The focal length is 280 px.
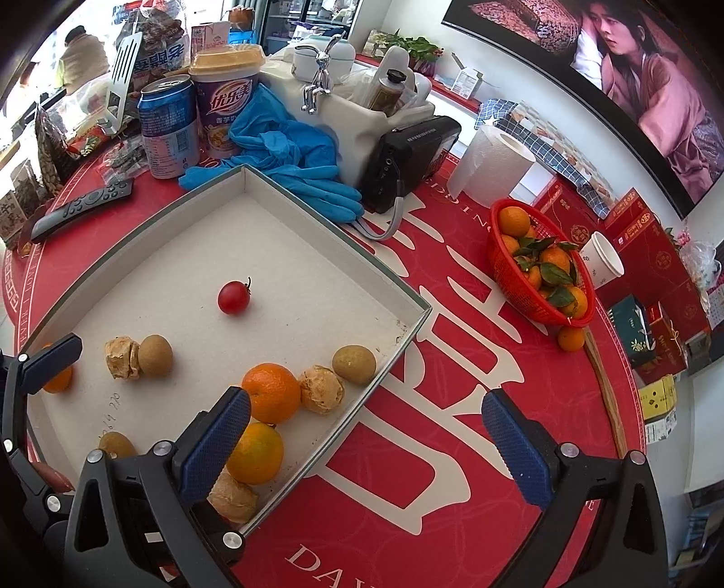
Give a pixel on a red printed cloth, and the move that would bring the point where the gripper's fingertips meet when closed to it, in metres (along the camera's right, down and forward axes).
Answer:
(453,407), offset (0.066, 0.038, 0.065)

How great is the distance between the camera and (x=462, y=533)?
0.481 feet

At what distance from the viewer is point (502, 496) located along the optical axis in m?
0.167

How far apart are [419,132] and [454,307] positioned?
6.57 inches

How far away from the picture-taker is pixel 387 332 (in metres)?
0.207

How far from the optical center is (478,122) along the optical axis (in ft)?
3.599

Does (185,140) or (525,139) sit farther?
(525,139)

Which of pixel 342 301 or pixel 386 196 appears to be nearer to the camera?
pixel 342 301

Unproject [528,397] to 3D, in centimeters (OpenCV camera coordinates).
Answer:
(15.1, 8.1, 21.7)

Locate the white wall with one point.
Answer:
(504, 74)

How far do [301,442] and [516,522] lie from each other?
19.2cm

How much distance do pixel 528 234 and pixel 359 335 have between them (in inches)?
8.64

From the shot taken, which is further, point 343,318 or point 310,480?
point 343,318

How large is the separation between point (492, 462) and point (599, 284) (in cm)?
28.0

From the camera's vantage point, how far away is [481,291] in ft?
0.851

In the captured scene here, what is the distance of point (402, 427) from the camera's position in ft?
0.586

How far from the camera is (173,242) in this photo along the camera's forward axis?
190 millimetres

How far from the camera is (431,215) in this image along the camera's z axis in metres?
0.294

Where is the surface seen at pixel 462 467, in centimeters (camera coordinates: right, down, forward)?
(7.2, 11.7, 17.3)
